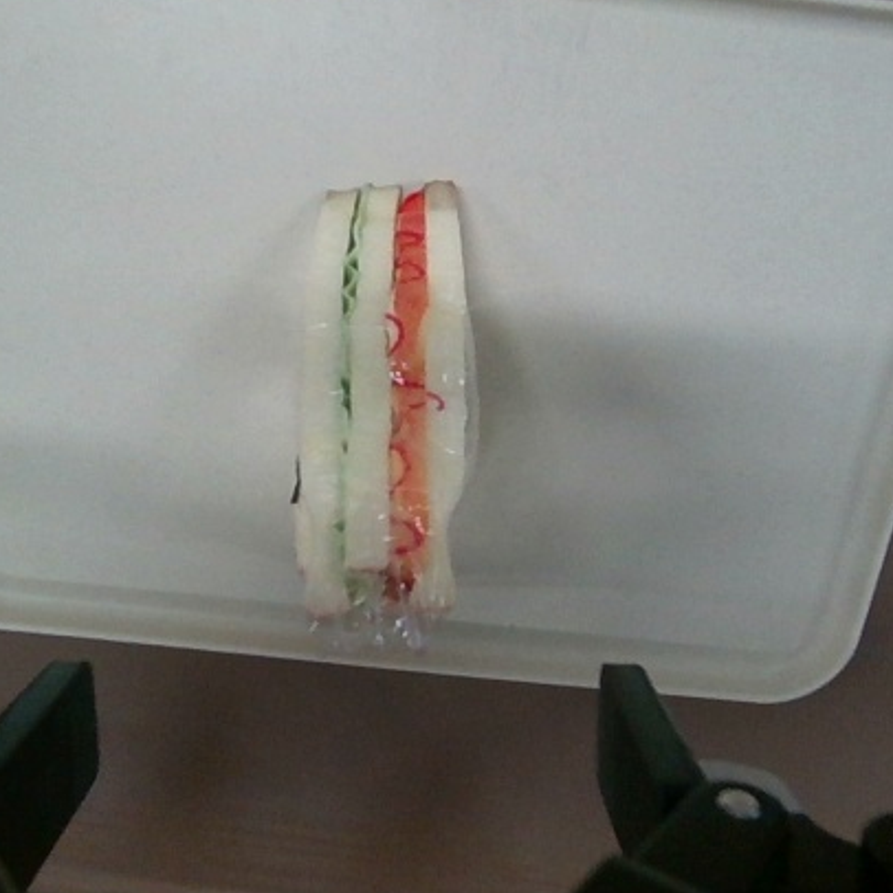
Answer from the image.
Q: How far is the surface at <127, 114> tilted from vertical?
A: 90°
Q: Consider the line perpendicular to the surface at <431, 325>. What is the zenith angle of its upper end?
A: 34°
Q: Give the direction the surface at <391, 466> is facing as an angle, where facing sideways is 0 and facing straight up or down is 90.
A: 76°
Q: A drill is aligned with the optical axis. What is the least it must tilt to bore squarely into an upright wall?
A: 69°
